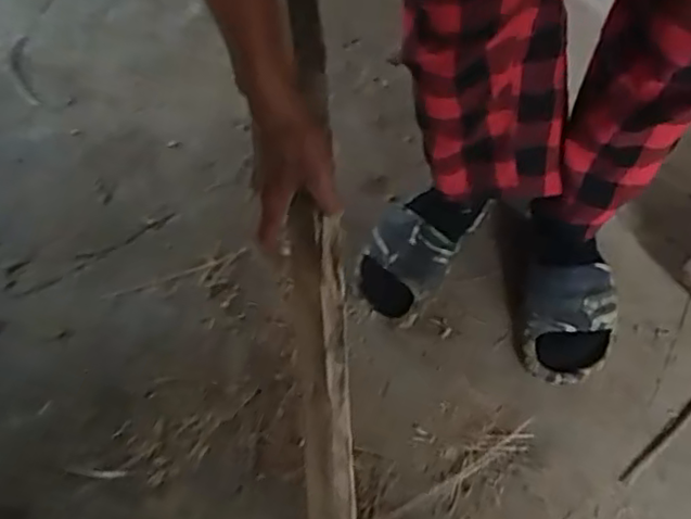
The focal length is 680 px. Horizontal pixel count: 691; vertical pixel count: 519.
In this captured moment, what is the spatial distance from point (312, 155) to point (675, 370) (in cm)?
63.1

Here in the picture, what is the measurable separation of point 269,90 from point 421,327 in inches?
19.48

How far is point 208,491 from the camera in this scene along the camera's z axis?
867mm

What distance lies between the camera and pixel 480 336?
96.9cm

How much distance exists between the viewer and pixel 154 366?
94.5 centimetres

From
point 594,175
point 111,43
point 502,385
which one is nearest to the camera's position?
point 594,175

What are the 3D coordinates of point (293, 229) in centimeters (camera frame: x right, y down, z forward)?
(-5.2, -3.0, 67.8)

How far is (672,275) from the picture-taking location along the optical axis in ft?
3.305

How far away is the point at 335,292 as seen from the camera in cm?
68.5

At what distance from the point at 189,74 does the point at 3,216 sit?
1.299 feet

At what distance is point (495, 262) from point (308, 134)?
510mm

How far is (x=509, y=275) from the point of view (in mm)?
1016

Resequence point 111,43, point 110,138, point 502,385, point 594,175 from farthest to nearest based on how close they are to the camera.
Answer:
point 111,43 → point 110,138 → point 502,385 → point 594,175

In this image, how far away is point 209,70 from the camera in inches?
48.06

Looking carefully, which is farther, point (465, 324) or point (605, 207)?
point (465, 324)

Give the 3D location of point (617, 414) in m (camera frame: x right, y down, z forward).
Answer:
(0.358, 0.203, 0.919)

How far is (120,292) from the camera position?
99.9 cm

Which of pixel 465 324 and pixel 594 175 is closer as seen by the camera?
pixel 594 175

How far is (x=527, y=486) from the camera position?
87.8cm

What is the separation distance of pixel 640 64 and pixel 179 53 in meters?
0.799

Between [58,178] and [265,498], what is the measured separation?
61.2cm

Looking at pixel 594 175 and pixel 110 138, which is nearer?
pixel 594 175

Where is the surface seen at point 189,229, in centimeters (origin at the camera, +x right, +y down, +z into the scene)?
(-24.0, -4.6, 104.1)
